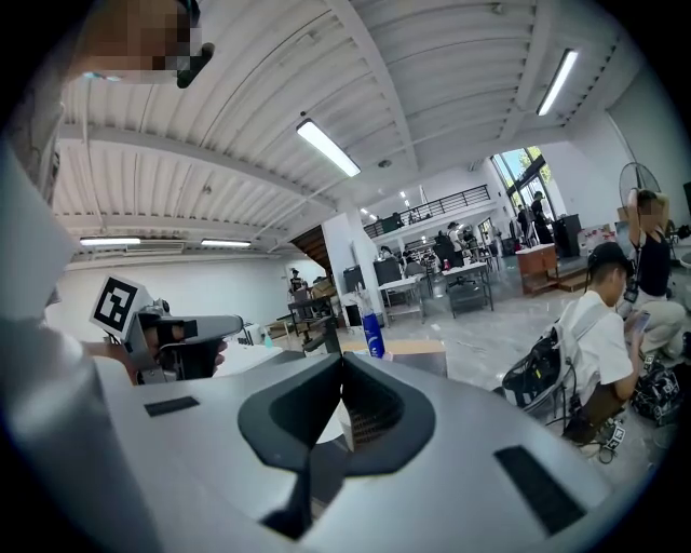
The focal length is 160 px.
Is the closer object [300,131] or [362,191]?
[300,131]

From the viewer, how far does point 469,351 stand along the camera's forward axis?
4.583ft

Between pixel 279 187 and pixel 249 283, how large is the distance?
3.172 meters

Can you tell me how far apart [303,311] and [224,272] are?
8.055 ft

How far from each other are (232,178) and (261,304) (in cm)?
353.8

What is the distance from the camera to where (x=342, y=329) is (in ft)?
11.161

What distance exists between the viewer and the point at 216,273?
3.644 metres

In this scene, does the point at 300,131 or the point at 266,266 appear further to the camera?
the point at 266,266

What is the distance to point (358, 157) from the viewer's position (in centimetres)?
226.3

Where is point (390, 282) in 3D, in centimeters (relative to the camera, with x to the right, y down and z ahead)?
(87.3, 20.5, 319.7)

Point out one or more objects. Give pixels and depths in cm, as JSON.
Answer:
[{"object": "blue bottle", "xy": [373, 336], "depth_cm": 48.1}]

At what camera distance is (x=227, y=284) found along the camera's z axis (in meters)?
3.812

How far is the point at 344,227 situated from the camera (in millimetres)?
4765

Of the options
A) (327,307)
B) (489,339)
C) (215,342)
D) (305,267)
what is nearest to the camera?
(215,342)

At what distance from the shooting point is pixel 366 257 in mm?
3304

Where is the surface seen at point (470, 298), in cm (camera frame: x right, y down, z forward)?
(229.0, 49.1, 257.7)

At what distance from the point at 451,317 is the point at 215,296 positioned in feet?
17.482

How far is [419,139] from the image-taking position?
1737 millimetres
